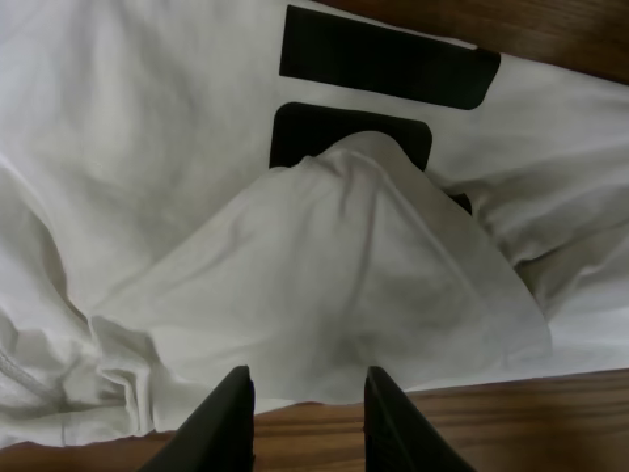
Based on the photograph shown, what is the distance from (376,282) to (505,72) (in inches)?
3.85

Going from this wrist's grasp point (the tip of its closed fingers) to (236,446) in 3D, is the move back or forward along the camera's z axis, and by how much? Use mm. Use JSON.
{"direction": "back", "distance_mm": 18}

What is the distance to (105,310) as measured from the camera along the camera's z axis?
16.5 cm

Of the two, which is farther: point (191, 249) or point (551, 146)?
point (551, 146)

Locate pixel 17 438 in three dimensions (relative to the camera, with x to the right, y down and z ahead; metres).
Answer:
(-0.131, 0.090, 0.186)

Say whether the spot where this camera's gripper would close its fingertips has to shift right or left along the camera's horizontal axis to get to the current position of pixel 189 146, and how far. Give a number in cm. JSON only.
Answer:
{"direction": "left", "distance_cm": 4.4}

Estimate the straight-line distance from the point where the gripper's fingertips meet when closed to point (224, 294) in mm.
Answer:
76

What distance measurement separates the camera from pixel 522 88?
0.172m

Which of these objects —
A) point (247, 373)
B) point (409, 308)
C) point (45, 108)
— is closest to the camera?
point (247, 373)

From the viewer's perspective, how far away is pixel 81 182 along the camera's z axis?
0.148 m

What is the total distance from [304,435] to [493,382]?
11.3 centimetres

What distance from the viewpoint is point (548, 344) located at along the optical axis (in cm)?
19.8

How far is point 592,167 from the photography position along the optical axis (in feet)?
0.607

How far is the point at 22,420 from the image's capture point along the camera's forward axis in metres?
0.177

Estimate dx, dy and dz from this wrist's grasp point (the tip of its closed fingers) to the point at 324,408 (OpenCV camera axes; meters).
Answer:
(0.006, 0.058, 0.131)

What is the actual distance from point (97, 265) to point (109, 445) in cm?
10.3

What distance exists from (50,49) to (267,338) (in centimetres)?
12.5

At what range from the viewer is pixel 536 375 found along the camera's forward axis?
234 mm

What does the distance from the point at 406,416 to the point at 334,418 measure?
0.578 ft

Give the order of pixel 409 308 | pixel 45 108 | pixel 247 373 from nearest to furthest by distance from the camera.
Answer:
1. pixel 247 373
2. pixel 45 108
3. pixel 409 308

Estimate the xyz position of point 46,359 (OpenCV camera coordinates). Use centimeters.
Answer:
(-11.0, 5.1, 17.3)

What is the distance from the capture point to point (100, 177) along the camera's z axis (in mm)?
150

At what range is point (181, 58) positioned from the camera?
142 mm

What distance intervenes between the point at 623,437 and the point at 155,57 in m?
0.379

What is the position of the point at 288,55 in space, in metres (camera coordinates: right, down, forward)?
(-0.009, -0.063, 0.148)

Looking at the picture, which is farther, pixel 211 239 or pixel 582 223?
pixel 582 223

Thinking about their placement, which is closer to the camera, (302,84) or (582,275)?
(302,84)
